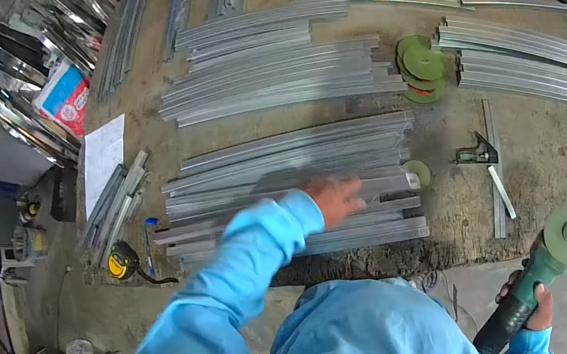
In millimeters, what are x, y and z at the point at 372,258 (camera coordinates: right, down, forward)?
(175, 161, 563)

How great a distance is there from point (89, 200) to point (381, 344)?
932 millimetres

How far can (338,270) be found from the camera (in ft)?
1.90

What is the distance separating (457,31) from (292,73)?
0.40 meters

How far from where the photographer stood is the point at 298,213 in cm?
43.2

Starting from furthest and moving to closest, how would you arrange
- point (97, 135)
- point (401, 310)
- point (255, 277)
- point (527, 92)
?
point (97, 135), point (527, 92), point (255, 277), point (401, 310)

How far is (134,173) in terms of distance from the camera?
0.75 meters

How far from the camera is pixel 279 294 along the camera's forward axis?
1.29m

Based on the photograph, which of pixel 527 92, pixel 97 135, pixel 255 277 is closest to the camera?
pixel 255 277

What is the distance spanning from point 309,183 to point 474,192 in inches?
13.52

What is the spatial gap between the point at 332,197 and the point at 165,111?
52.0 cm

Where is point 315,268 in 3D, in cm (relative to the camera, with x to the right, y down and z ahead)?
(6.3, 18.6, 59.2)

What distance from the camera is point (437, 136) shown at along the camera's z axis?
56.5 centimetres

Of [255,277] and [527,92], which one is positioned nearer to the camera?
[255,277]

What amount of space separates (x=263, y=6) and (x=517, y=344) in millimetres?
965

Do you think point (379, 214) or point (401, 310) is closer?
point (401, 310)

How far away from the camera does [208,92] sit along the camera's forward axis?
70.4cm

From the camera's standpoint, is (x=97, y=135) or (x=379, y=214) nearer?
(x=379, y=214)

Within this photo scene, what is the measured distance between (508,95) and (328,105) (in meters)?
0.42

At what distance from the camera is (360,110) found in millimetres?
629

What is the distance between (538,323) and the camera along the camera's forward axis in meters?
0.29

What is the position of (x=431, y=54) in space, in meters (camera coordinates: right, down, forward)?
(0.325, -0.294, 0.592)

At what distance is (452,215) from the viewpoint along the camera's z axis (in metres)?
0.53
